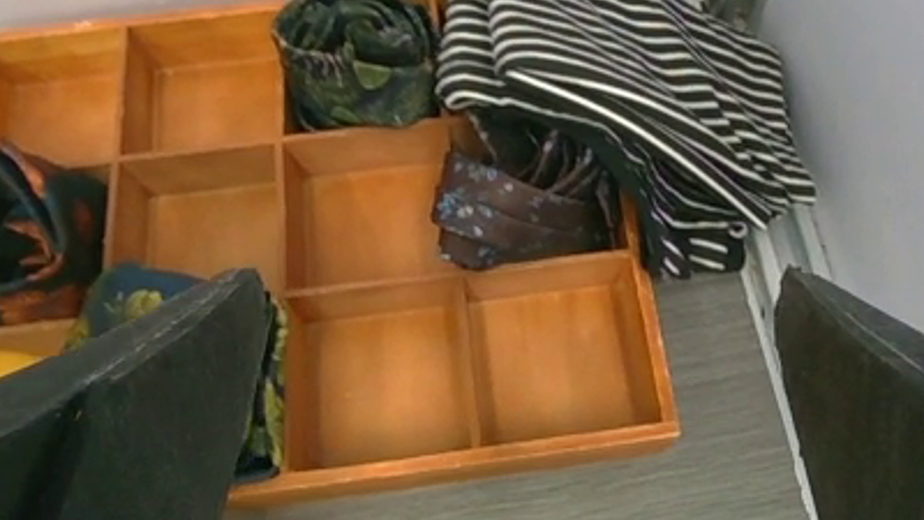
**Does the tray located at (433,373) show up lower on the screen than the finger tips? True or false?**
True.

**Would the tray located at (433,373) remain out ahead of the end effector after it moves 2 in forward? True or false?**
True.

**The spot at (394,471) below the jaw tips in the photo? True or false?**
True.

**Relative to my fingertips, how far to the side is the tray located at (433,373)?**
1.8 in left.

